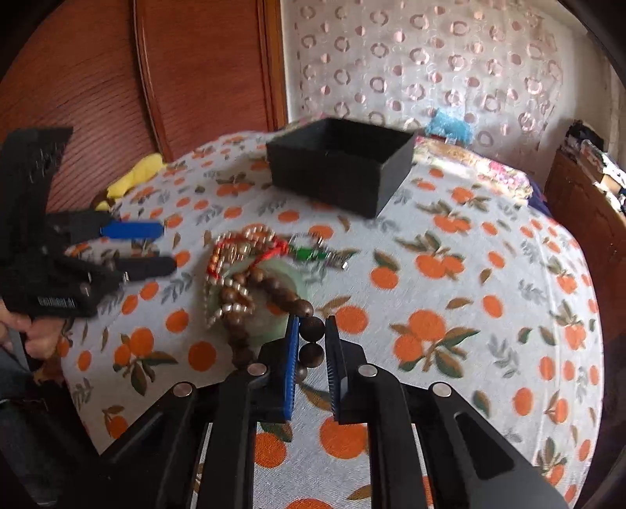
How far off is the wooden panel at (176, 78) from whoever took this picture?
24.4 in

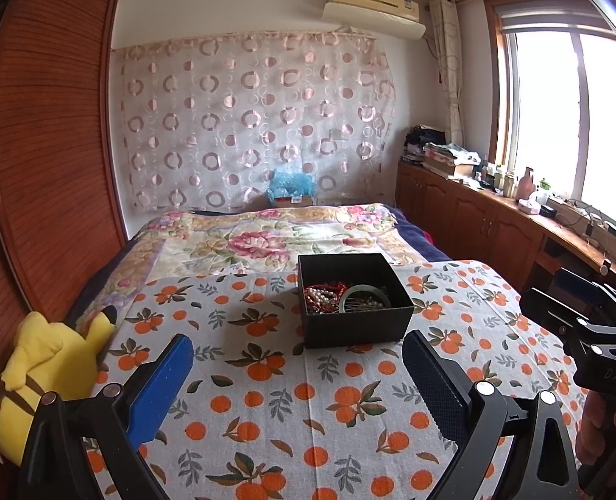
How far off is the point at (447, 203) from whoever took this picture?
64.9 in

